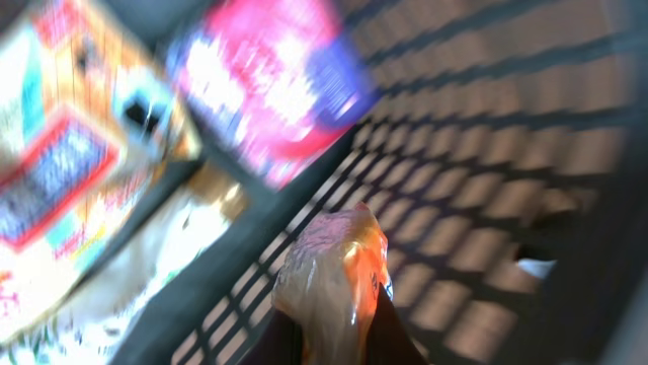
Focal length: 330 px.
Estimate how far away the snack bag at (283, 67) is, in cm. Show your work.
Physical size ≈ 12.5 cm
Opposite edges: (208, 132), (337, 21)
Size in the image = √((337 − 208)² + (132 − 21)²) = 170 px
Depth = focal length × physical size / size in the image = 330 × 12.5 / 170 = 24.3 cm
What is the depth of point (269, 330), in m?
0.069
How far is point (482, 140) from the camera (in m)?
0.219
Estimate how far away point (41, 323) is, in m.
0.223
